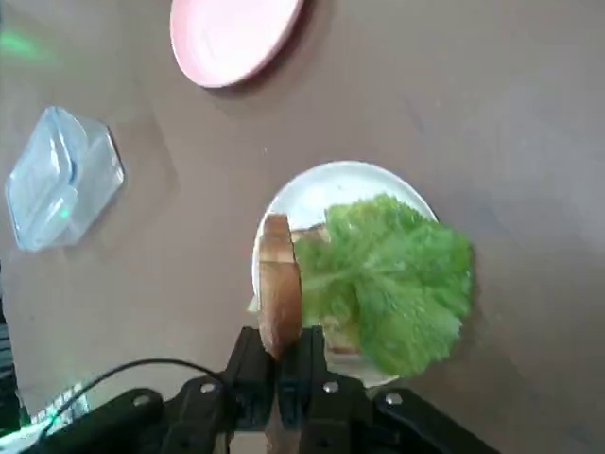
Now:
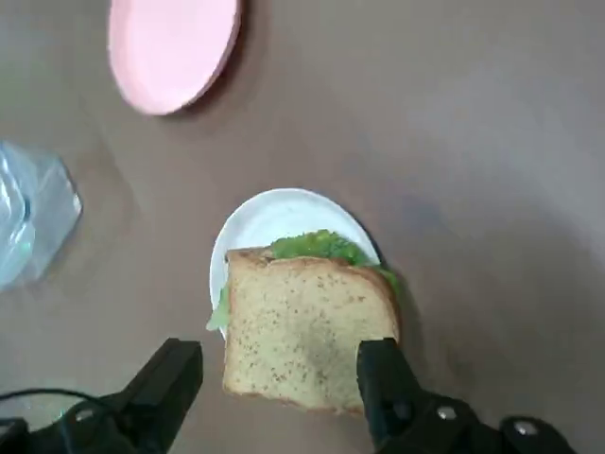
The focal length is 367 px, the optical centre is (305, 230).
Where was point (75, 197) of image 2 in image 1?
[118, 167]
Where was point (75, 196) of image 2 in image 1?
[118, 166]
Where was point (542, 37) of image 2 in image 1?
out of view
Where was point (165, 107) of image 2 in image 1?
[218, 80]
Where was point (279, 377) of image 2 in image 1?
hidden
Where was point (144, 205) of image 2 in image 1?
[185, 179]
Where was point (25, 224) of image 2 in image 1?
[69, 187]
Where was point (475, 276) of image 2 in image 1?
[537, 279]
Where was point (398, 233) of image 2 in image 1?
[452, 225]
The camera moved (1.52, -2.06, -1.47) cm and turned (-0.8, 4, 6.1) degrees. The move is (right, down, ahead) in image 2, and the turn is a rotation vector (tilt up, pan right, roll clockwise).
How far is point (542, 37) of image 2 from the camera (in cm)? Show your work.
Same point in image 1: out of view, so can't triangulate
Depth by eye ~ 24.2 cm
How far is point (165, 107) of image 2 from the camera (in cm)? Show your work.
Same point in image 1: (218, 80)
Lens distortion: small
Without the rotation = (218, 80) rotated by (0.8, -4, -6.1) degrees = (174, 83)
Disparity in y = 83 - 107 = -24 px
Pixels from centre = 83 - 230 = -147 px
Depth = (focal length * move down - pixels from centre * move ahead) / disparity = (367 * (-2.06) - (-147) * (-1.47)) / (-24) = (-756.02 - 216.09) / (-24) = -972.11 / (-24) = 40.5 cm
